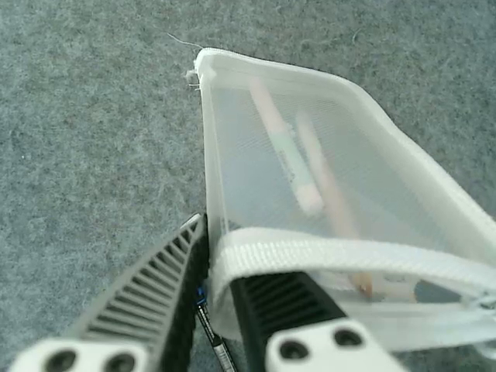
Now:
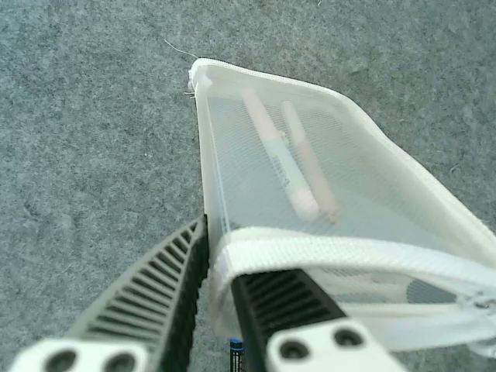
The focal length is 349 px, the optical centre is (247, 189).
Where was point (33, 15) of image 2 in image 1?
out of view
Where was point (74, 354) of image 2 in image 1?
on the gripper
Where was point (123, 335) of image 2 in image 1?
on the gripper
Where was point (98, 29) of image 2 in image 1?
out of view
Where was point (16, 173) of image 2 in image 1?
out of view
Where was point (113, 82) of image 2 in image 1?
out of view
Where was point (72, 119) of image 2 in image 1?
out of view
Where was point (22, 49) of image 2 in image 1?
out of view
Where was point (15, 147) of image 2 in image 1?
out of view
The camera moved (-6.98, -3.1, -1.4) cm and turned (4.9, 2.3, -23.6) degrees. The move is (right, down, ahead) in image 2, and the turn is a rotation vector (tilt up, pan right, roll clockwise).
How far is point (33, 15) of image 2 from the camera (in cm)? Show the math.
Same point in image 1: out of view, so can't triangulate
Estimated depth ≈ 24.3 cm
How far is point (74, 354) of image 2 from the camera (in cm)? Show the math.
Same point in image 1: it moves with the camera, so can't triangulate
Estimated depth ≈ 7.0 cm
